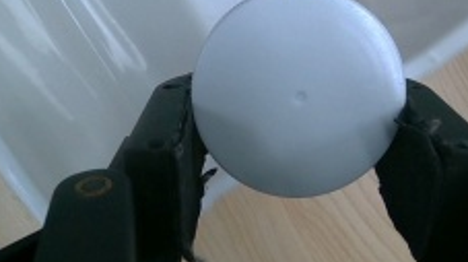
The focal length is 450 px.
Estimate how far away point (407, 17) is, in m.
0.274
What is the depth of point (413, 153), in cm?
8.1
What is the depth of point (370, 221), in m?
0.289
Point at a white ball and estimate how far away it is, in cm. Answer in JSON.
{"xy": [299, 81], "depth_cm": 8.7}
